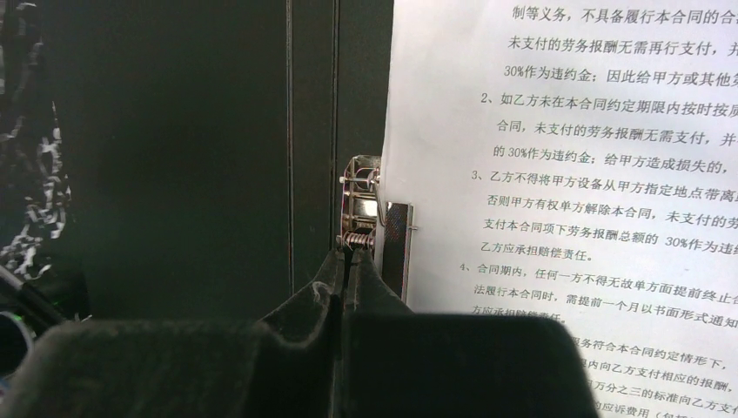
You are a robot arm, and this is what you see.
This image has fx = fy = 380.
<question>Which is the more faraway one, point (107,287) or point (613,244)?
1) point (613,244)
2) point (107,287)</question>
<answer>2</answer>
<question>what's the real distance point (86,233) to point (453,367)
1) 33.9 cm
2) 62.4 cm</question>
<answer>1</answer>
<question>When you look at this photo, can you tell me which of the two, point (86,233) or point (34,83), is positioned farther away from the camera that took it?
1) point (34,83)
2) point (86,233)</question>
<answer>1</answer>
<question>Compared with point (493,158), is point (453,367) closer to the camera?
1) No
2) Yes</question>
<answer>2</answer>
<question>What depth would a depth sensor at the camera report for point (609,138)?
1) 8.8 cm
2) 18.1 cm
3) 12.6 cm</question>
<answer>3</answer>
<question>What's the length of the vector from point (493,158) to point (609,138)?
1) 8.4 cm
2) 3.8 cm</question>
<answer>2</answer>
